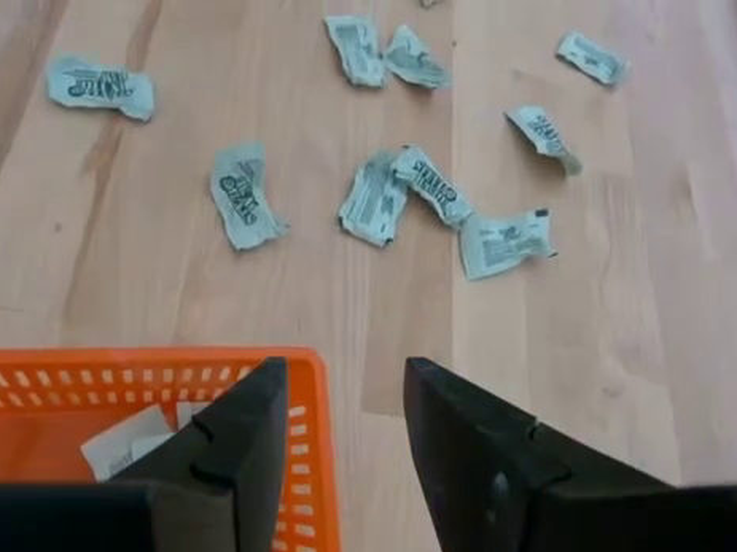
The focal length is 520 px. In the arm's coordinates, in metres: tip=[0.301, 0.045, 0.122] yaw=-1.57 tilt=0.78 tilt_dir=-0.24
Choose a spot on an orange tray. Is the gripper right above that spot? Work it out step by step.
Orange tray: at (69, 369)
Spot straight below the gripper: (250, 441)
Gap right in the picture ≈ -0.070 m
Gap up in the picture ≈ 0.017 m
Picture right, in the arm's axes = (cos(yaw), sin(yaw)) = (cos(-1.57), sin(-1.57)) = (0.001, -1.000)
Picture up, in the arm's axes = (-sin(yaw), cos(yaw)) = (1.000, 0.001)
Move = gap right · picture right + gap up · picture up = -0.070 · (0.001, -1.000) + 0.017 · (1.000, 0.001) = (0.017, 0.070) m
Goal = tip + move = (0.301, 0.045) + (0.017, 0.070) = (0.318, 0.115) m
Length of the move = √(0.017² + 0.070²) = 0.072 m
Lined up (within 0.02 m)? 0.072 ≥ 0.02, so no
